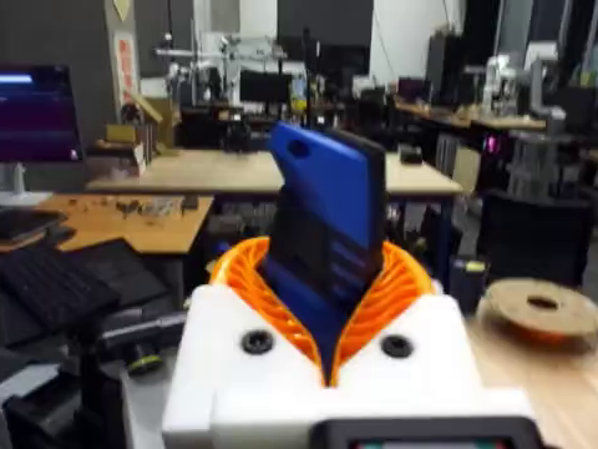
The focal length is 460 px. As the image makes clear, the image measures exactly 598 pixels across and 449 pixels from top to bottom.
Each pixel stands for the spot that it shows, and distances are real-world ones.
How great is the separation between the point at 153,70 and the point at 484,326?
5003 mm

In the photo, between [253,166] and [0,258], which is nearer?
[0,258]

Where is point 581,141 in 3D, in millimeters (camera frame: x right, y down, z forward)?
(2328, -685, 3654)

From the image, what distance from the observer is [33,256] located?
1082mm

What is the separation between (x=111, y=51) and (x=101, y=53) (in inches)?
2.59

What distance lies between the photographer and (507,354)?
30.23 inches

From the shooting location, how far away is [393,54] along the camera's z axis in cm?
617.3

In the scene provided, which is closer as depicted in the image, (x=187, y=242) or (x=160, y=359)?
(x=160, y=359)

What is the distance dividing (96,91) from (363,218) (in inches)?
140.15

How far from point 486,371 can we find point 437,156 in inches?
168.12

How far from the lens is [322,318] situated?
168 mm

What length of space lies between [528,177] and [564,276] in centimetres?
196.6

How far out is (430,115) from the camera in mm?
5031

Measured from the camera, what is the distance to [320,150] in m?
0.16

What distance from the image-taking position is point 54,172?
7.726 ft

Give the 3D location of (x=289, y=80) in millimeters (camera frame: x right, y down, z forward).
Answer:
(-90, -1422, 4479)

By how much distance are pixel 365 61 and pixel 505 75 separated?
1950 mm

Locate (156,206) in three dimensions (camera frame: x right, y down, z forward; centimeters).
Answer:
(-59.9, -7.7, 194.2)

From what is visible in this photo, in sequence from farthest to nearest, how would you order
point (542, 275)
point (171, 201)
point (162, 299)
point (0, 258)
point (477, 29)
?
point (477, 29) > point (171, 201) > point (542, 275) > point (0, 258) > point (162, 299)

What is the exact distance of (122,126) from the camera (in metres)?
2.78

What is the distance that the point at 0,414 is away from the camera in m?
0.38

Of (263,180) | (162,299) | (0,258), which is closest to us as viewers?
(162,299)

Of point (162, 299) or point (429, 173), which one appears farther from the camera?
point (429, 173)
